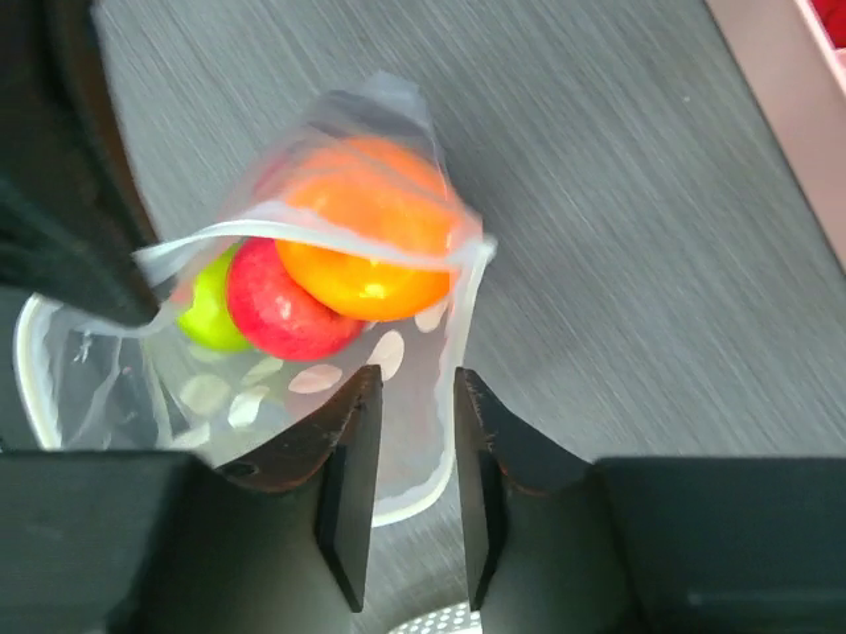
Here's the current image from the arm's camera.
In this image, the apple at 278,316 sits on the gripper's left.
The apple at 278,316 lies at roughly 26 cm from the camera.
